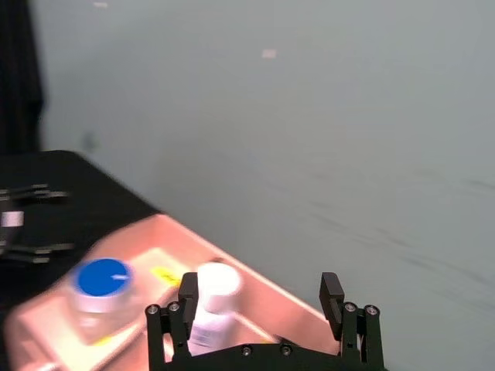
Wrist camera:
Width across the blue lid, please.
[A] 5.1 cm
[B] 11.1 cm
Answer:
A
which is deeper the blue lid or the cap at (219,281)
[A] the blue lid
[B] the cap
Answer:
A
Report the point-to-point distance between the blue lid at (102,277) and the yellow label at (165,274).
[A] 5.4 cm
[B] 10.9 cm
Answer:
B
